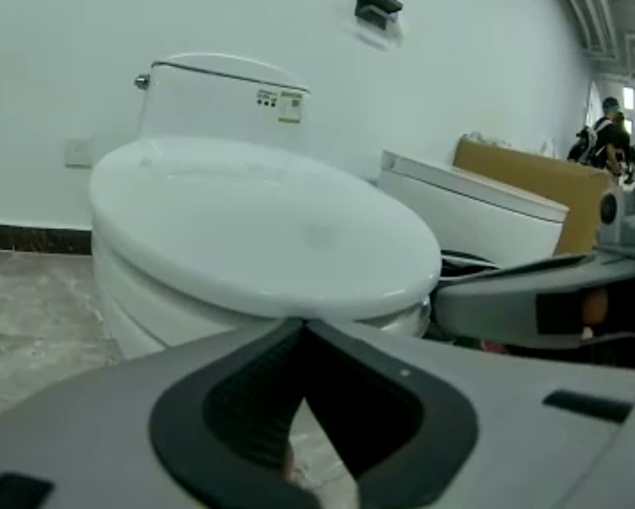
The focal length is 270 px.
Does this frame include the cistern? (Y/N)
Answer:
Y
